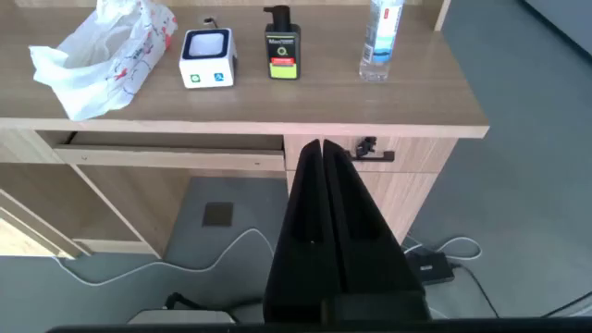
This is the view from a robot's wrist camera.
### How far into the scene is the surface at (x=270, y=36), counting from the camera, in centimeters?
~51.2 centimeters

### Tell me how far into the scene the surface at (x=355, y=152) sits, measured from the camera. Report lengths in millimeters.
~547 millimeters

